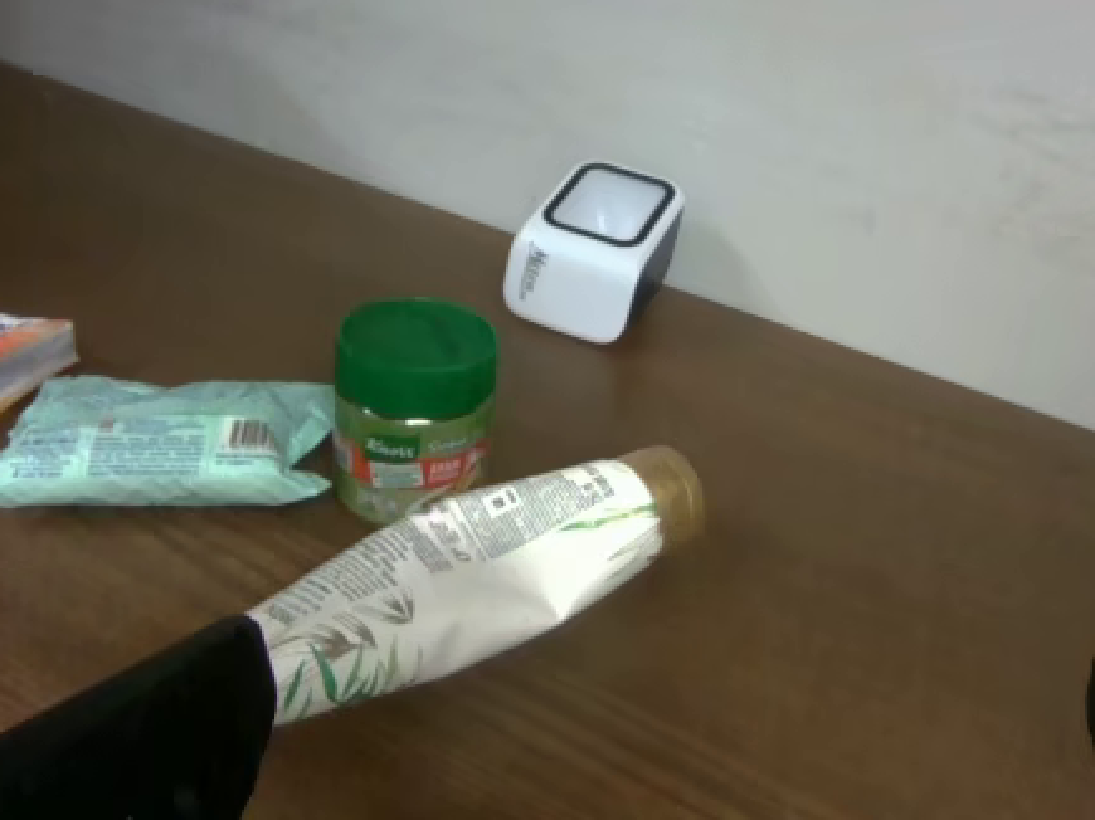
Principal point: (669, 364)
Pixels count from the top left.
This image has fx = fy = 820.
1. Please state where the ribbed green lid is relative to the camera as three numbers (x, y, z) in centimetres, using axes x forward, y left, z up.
(33.5, 10.4, 0.9)
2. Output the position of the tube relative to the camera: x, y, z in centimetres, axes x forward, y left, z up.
(30.3, 6.2, -7.3)
